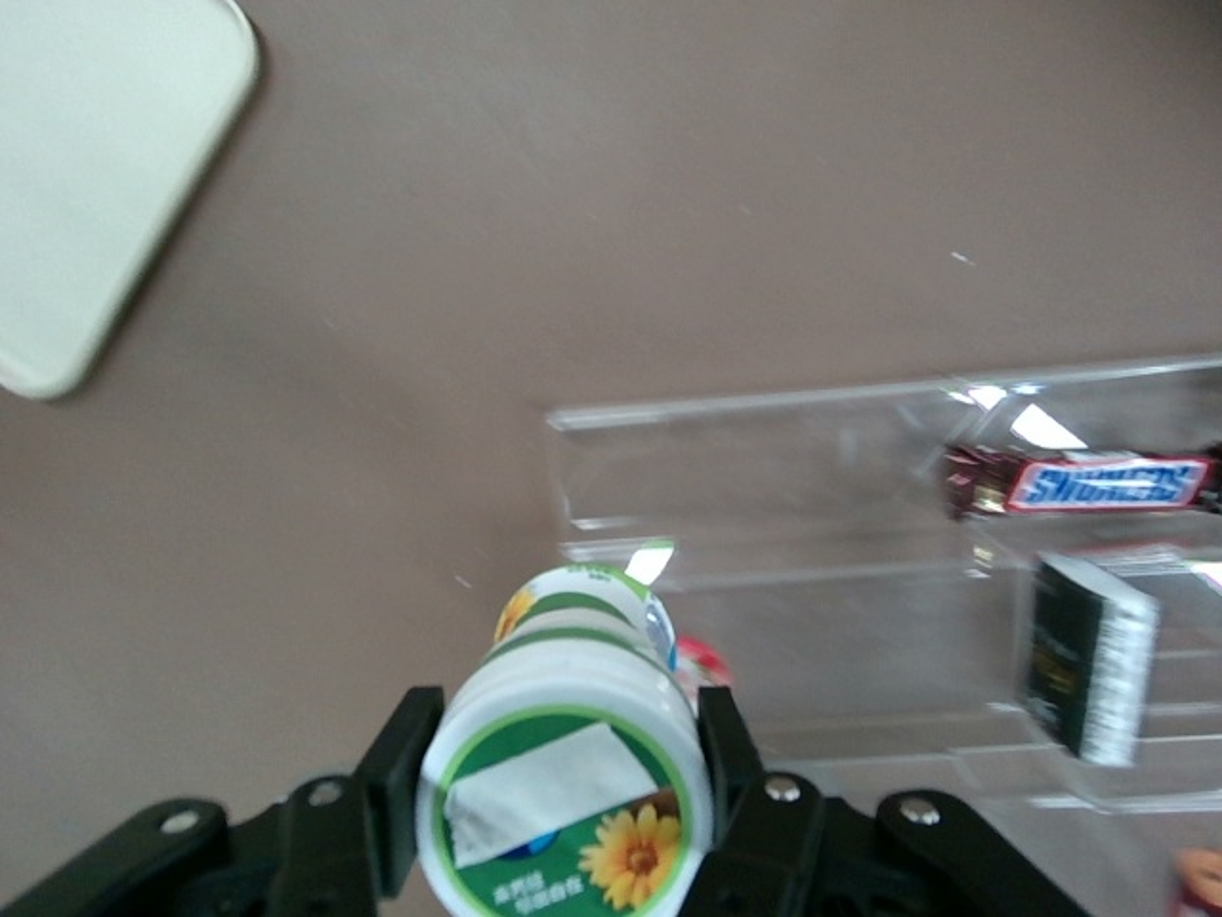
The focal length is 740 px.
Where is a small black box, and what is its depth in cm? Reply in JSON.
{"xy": [1089, 654], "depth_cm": 29.9}
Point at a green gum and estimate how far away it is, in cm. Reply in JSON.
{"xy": [566, 767], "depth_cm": 12.9}
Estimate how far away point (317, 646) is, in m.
0.471
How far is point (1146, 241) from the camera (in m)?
0.404
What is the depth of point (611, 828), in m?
0.130
